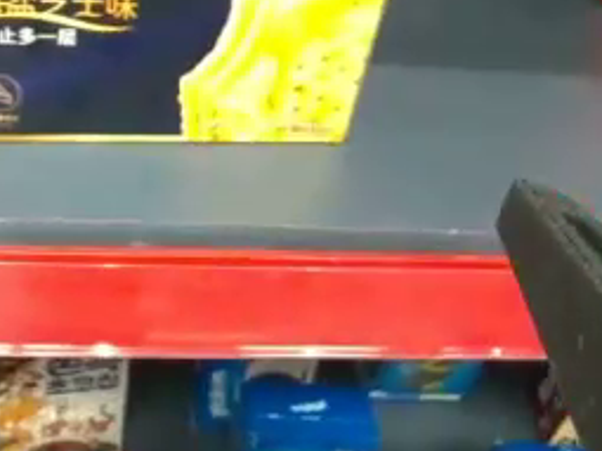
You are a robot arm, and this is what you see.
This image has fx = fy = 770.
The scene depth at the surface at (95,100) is 11.4 inches.
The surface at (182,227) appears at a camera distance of 11.0 inches.
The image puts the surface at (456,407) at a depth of 31.2 inches.
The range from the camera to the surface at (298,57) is 11.9 inches.
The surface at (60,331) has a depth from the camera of 10.6 inches.
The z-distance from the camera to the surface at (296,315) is 11.5 inches.
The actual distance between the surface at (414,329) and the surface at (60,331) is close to 5.1 inches.
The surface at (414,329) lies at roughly 12.1 inches from the camera.
